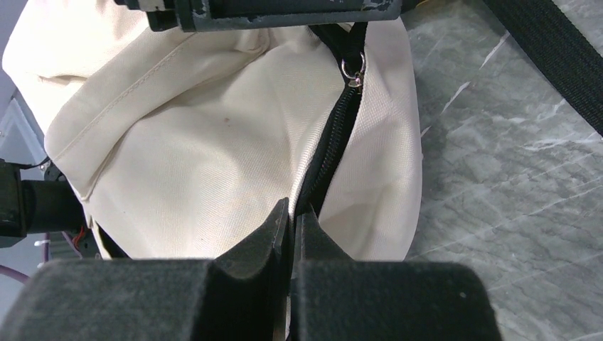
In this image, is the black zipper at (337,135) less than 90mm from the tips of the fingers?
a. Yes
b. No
a
